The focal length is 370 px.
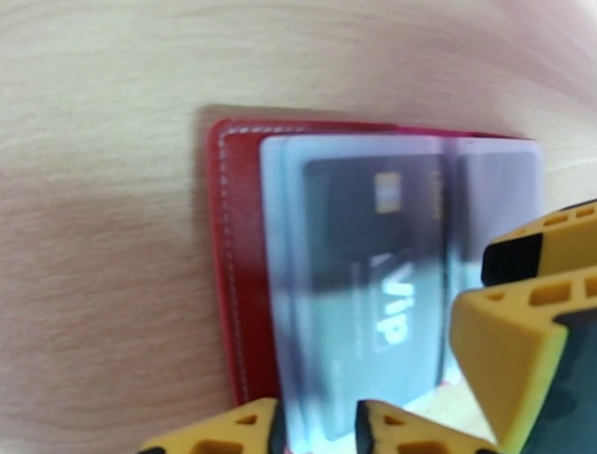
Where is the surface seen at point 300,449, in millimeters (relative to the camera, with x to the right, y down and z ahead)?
(0, 69, 101)

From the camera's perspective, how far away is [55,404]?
0.074 meters

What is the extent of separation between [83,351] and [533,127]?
0.212 meters

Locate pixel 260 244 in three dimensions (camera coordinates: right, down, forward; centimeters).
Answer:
(-0.9, 0.4, 9.2)

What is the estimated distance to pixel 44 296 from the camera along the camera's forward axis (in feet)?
0.238

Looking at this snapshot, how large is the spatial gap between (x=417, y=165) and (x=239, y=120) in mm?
55

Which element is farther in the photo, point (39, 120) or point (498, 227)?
point (498, 227)

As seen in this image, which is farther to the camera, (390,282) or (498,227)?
(498,227)

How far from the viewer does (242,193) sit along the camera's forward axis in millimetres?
89

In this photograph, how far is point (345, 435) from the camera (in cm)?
10.6

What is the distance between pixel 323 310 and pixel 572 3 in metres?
0.327

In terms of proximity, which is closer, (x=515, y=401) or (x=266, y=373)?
(x=515, y=401)

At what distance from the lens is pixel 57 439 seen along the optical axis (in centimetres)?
7.4

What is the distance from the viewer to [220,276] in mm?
90

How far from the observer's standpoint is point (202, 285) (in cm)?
9.2

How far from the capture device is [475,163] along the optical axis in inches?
4.73

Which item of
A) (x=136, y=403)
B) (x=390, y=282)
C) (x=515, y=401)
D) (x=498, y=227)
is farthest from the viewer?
(x=498, y=227)

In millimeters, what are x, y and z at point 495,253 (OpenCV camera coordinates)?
(65, 9, 110)

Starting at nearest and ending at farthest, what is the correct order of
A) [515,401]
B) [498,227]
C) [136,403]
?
[515,401] < [136,403] < [498,227]

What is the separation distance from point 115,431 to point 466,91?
6.69 inches

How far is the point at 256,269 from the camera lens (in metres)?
0.092

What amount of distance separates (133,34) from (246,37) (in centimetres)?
3.0

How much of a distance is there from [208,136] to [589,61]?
0.319 m
